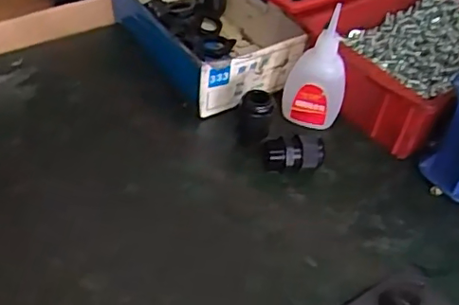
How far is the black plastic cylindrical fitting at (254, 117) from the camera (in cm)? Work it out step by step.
Edges: (260, 90), (248, 145)
Actual span ≈ 4.2 cm
Span in the image = √((260 − 248)² + (145 − 90)²) = 56 px
Focal length ≈ 570 px
Distance from the camera = focal length × actual span ÷ span in the image = 570 × 4.2 ÷ 56 = 42.8 cm
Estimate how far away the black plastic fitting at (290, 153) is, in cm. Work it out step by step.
Edges: (263, 155), (325, 150)
Actual span ≈ 4.5 cm
Span in the image = √((325 − 263)² + (155 − 150)²) = 62 px
Distance from the camera = focal length × actual span ÷ span in the image = 570 × 4.5 ÷ 62 = 41.4 cm
